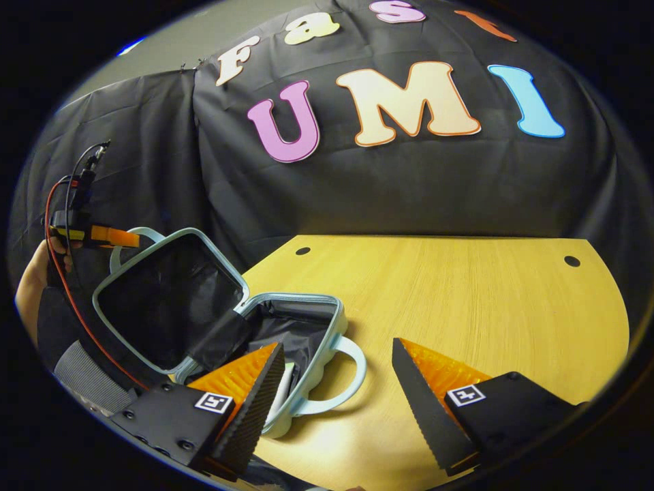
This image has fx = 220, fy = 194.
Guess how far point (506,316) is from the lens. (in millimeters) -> 288 millimeters
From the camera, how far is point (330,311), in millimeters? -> 375 millimeters
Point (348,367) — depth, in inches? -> 12.3 inches
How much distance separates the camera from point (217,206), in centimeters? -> 103.6 centimeters
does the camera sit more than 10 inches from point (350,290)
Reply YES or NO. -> YES
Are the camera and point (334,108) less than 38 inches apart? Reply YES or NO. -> YES
